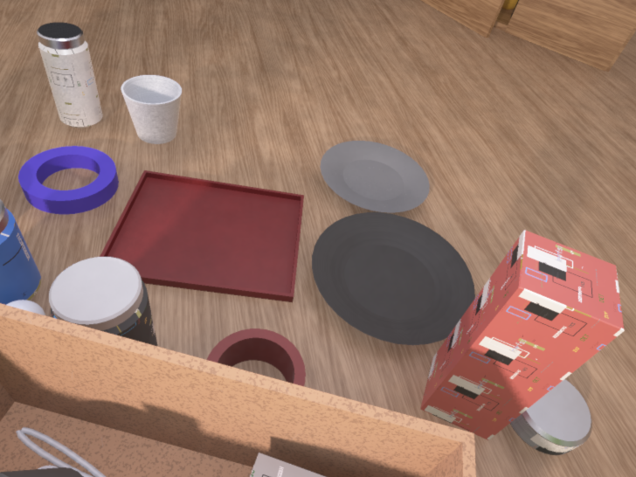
If I'm looking through this camera, how far away is the plate near x=392, y=278 (centimetres)? Use a full sentence.
=> The plate near x=392, y=278 has a depth from the camera of 59.7 cm.
If I'm looking through this camera, how far away is the tray near x=210, y=236 (centimetres)? Use a full sentence.
=> The tray near x=210, y=236 has a depth from the camera of 59.7 cm.
If I'm looking through this camera, how far away is the can near x=556, y=421 (centimetres)? Use a full sentence.
=> The can near x=556, y=421 has a depth from the camera of 45.7 cm.
